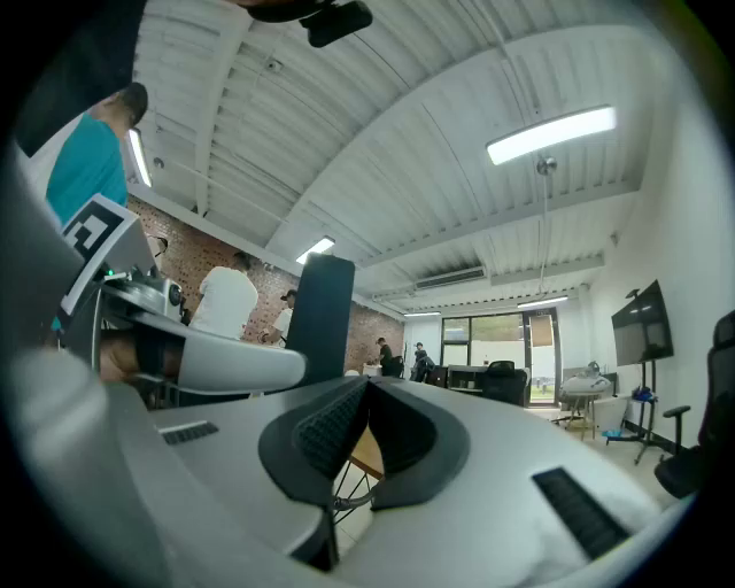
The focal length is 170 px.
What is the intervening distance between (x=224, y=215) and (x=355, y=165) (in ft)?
9.129

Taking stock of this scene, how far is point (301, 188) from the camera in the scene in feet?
6.750

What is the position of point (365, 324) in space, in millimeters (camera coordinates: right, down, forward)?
(-54, 1011, 4876)

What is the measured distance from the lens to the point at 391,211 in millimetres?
2243

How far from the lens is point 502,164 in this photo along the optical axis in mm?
1248

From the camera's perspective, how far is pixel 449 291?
11.201 ft

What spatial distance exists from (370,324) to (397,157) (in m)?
4.211

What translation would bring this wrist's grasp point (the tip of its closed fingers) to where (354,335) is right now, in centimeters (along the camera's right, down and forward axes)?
(-35.1, 120.5, 443.9)

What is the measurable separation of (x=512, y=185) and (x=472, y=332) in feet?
14.047

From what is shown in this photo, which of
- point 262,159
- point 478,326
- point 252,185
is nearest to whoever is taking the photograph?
point 262,159

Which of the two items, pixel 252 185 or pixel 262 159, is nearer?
pixel 262 159

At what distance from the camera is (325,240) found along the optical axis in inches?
92.39

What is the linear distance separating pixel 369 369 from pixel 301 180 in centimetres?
441.2

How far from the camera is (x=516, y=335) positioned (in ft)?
12.262

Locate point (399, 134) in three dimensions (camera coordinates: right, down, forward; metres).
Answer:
(0.291, -1.428, 1.287)

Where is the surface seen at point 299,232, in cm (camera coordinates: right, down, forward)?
(-122.1, -100.6, 290.4)

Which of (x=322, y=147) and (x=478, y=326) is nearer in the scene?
(x=322, y=147)

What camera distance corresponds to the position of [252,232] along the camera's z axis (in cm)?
310.4

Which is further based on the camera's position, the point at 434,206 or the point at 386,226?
the point at 386,226

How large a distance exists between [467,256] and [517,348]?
313.0 cm

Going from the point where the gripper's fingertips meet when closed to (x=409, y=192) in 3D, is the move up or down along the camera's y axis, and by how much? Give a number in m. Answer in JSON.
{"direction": "up", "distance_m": 1.205}

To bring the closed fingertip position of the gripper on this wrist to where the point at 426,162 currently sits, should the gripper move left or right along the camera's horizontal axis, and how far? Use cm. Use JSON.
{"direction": "right", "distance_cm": 60.8}

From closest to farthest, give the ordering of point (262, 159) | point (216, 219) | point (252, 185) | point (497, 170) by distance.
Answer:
point (497, 170) → point (262, 159) → point (252, 185) → point (216, 219)

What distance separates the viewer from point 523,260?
248.1cm

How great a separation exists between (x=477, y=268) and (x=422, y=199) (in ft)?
5.246

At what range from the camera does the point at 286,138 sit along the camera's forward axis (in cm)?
139.5

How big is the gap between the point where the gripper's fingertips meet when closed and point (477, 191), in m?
2.297
